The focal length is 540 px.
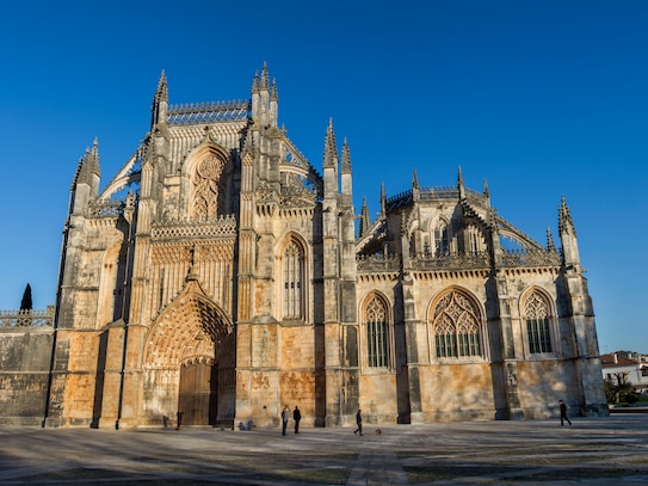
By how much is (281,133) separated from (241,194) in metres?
6.51

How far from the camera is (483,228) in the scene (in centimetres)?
3711

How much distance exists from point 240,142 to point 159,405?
1666cm

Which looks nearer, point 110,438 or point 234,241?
point 110,438

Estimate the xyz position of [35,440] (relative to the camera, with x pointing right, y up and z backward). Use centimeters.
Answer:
(-1158, -790, -2190)

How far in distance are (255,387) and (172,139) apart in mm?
17818

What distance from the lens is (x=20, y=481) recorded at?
10.8 metres

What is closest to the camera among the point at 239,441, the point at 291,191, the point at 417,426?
the point at 239,441

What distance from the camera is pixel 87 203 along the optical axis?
112 feet

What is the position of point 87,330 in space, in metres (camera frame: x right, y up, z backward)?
(-13.71, -5.06, -31.63)

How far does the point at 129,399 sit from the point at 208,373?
4254 millimetres

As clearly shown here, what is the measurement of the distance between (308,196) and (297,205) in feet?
3.71

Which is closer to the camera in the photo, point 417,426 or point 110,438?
point 110,438

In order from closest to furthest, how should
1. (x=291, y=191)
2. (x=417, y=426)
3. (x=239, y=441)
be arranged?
(x=239, y=441)
(x=417, y=426)
(x=291, y=191)

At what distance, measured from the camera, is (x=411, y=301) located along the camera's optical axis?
3253 centimetres

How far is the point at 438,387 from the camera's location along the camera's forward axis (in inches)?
1254

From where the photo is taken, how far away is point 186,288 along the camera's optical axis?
30.1 m

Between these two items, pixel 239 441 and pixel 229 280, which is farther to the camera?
pixel 229 280

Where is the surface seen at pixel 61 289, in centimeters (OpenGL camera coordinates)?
(-1549, -275, -3217)

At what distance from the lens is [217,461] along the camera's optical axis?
46.8 feet

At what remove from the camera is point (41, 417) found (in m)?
30.6

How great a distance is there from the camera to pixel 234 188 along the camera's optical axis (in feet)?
112

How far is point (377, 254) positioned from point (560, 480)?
82.9ft
